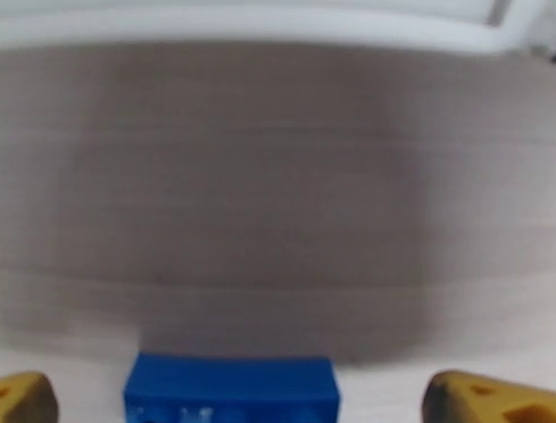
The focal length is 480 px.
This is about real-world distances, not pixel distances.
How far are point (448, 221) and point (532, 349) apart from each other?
2.10 inches

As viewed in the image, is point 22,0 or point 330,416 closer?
point 22,0

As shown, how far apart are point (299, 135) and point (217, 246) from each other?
0.100ft

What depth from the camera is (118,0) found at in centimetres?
6.3

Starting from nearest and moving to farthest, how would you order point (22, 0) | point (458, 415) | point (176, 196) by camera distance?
1. point (22, 0)
2. point (458, 415)
3. point (176, 196)

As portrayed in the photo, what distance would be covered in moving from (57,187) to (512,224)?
11.2 cm

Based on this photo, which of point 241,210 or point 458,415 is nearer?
point 458,415

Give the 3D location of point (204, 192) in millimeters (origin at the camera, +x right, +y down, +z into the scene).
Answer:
(-16, -4, 104)

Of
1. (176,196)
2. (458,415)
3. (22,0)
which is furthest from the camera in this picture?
(176,196)

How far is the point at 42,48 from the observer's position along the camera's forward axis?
0.095 meters

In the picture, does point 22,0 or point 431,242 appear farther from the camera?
point 431,242

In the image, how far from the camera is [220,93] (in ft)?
0.328

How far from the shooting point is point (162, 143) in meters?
0.101

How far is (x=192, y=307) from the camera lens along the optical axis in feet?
0.359

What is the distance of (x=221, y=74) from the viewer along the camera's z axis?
9.9 centimetres

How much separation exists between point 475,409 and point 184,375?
0.064 m

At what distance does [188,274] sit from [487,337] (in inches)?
3.21

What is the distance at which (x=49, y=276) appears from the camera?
4.16 inches

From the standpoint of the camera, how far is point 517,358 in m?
0.120

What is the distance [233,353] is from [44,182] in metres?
0.061

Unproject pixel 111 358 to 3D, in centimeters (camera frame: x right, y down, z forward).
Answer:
(-4.1, 3.8, 11.1)

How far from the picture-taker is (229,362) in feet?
0.366

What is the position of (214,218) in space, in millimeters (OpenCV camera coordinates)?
(-14, 2, 105)
